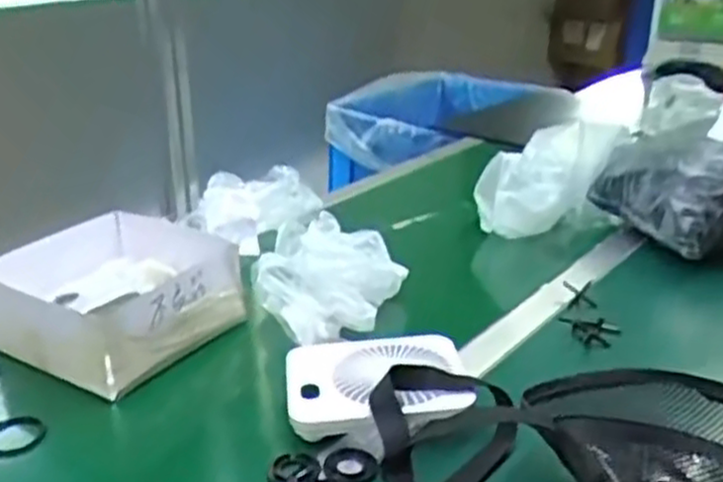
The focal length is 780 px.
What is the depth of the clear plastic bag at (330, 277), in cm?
90.8
